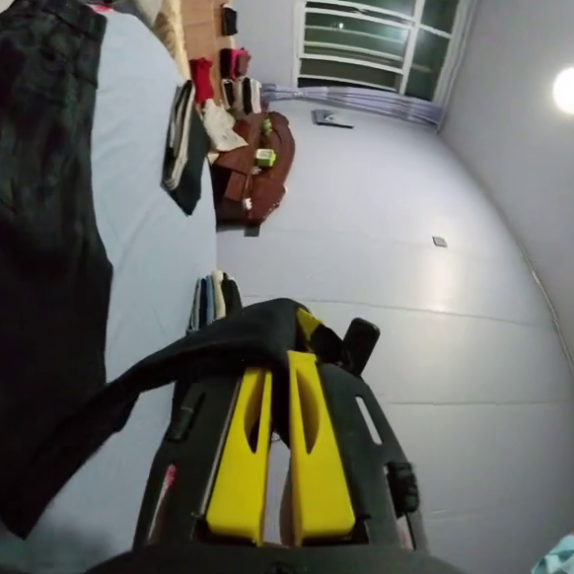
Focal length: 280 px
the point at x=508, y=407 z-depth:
1.35m
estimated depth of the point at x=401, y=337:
1.61m
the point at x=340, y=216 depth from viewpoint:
2.25m
